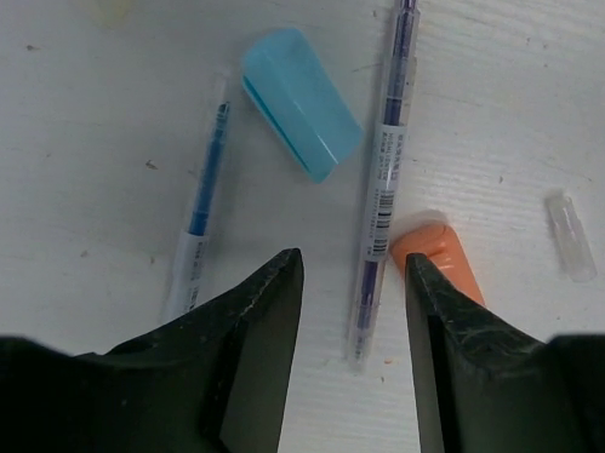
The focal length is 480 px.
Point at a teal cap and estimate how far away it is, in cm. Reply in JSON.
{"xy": [287, 82], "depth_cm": 13.3}
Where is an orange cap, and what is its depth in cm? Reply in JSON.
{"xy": [435, 240], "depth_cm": 16.7}
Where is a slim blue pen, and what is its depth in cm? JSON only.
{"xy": [391, 131], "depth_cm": 15.7}
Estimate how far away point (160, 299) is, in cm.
17.6
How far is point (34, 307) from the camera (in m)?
0.17
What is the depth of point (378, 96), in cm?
15.3
